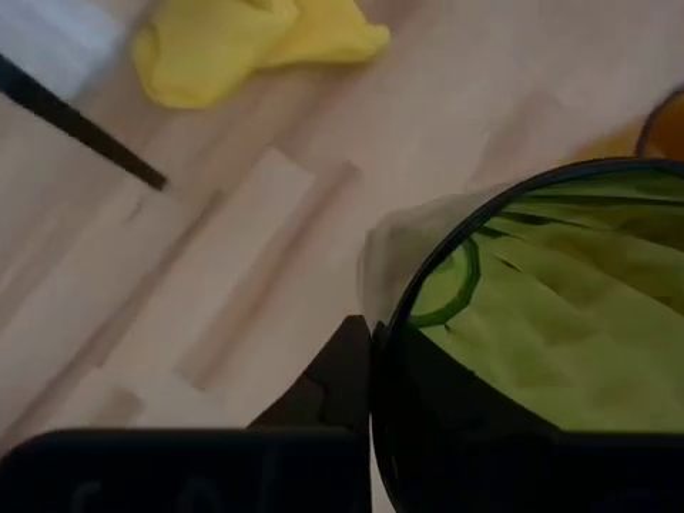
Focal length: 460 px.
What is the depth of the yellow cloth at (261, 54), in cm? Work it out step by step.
Real size ≈ 17.5 cm
Endpoints: (134, 54), (374, 54)
Apparent size = 374 − 134 = 240 px
Distance = focal length × real size / apparent size = 460 × 17.5 / 240 = 33.5 cm
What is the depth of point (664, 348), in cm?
12.7
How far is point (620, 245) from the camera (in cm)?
13.6
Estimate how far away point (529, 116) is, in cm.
36.1
